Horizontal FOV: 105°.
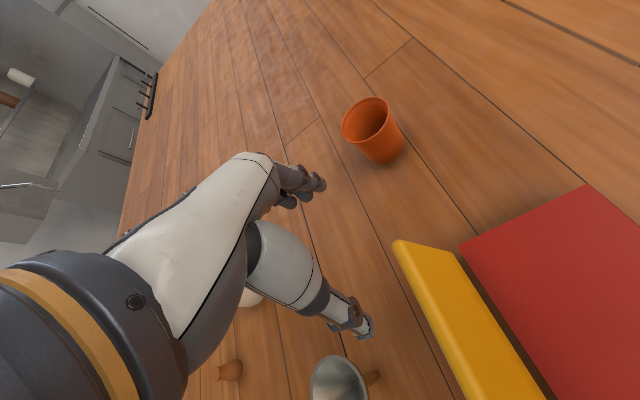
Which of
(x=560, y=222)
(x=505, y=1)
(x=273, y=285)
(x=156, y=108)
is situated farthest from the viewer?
(x=156, y=108)

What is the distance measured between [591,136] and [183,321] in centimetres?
45.9

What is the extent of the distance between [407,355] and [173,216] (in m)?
0.377

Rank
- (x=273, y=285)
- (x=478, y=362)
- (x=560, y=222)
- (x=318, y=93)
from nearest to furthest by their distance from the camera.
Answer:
(x=273, y=285) < (x=478, y=362) < (x=560, y=222) < (x=318, y=93)

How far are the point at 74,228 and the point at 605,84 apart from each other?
4459mm

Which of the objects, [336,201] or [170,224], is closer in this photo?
[170,224]

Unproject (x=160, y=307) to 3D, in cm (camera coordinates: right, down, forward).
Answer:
(-4.1, 2.7, 6.3)

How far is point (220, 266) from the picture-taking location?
0.077m

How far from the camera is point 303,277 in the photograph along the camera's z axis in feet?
0.350

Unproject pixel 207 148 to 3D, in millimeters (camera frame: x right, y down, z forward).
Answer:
(-434, -199, 952)

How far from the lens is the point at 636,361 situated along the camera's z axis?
7.95 inches

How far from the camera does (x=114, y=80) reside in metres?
2.922

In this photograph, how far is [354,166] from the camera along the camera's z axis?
1.664 ft

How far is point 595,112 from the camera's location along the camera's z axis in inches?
12.29

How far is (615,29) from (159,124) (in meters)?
1.758

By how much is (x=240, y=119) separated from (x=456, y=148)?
71.8cm

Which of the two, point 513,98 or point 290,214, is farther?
point 290,214

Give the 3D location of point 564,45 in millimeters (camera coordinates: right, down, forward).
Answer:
(354, -224, 357)

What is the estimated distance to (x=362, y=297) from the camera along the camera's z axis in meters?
0.408

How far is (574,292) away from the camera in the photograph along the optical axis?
9.23 inches

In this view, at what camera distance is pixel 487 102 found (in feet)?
1.293

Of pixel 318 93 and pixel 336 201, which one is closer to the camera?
pixel 336 201

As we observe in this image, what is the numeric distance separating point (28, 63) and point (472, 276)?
4864 mm
